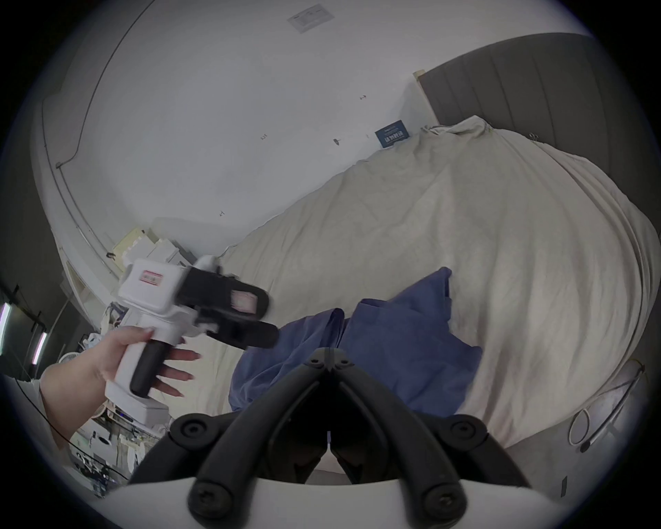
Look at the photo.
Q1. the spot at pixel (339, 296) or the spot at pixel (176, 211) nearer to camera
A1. Pretty sure it's the spot at pixel (339, 296).

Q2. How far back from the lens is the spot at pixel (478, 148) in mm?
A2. It's about 374 mm away.

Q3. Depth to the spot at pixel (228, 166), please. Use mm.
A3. It's about 1092 mm away.

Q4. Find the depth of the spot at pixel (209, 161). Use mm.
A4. Looks like 1058 mm.

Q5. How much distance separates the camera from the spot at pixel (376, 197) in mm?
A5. Roughly 537 mm from the viewpoint.

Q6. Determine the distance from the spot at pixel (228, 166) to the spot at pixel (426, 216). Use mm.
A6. About 1284 mm, straight-line.

